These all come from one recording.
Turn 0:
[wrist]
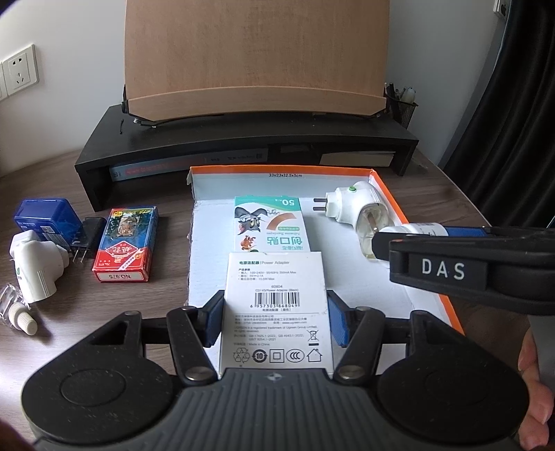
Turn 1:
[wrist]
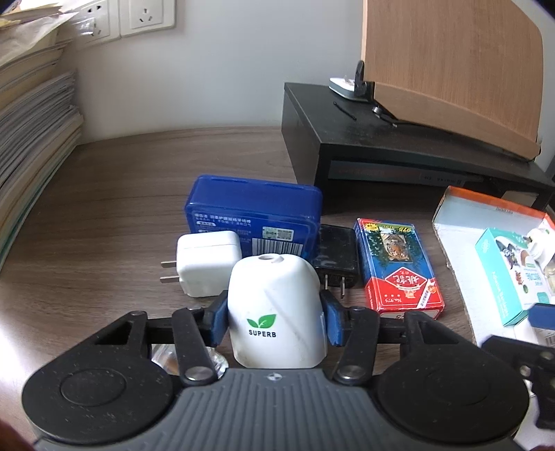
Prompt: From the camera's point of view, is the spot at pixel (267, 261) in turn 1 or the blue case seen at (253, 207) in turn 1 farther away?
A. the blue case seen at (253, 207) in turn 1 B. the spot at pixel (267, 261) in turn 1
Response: A.

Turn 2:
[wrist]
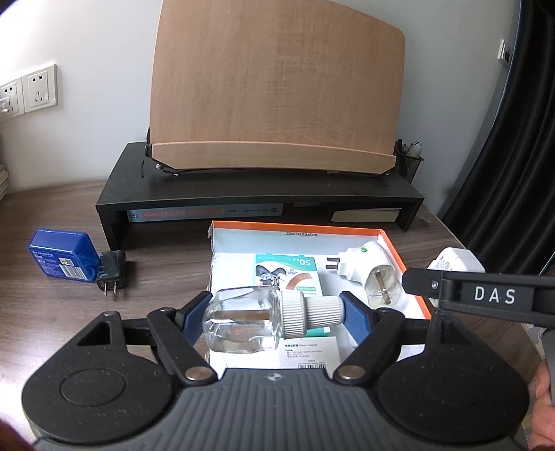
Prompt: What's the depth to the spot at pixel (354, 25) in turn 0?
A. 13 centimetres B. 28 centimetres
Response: B.

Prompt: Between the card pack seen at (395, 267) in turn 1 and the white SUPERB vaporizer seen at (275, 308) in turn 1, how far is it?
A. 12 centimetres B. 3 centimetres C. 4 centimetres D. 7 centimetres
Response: A.

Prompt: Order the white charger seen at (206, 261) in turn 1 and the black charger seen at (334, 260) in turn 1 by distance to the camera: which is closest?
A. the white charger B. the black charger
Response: A.

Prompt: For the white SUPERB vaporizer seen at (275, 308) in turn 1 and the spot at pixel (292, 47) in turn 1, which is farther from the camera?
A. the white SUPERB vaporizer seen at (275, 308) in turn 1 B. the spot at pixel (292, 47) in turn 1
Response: B.

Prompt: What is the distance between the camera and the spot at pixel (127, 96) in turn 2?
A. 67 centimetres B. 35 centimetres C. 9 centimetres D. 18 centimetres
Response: B.

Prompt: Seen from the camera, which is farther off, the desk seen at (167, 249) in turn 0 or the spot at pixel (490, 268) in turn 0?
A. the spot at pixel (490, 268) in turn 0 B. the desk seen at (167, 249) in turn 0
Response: B.

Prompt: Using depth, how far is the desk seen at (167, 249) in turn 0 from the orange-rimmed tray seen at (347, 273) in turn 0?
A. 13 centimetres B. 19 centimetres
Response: B.

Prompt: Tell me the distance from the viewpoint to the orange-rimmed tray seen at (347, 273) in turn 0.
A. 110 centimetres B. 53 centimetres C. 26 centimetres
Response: C.

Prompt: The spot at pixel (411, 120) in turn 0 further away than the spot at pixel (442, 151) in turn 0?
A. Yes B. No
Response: B.

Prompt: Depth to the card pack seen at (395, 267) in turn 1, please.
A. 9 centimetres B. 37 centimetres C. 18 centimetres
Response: C.

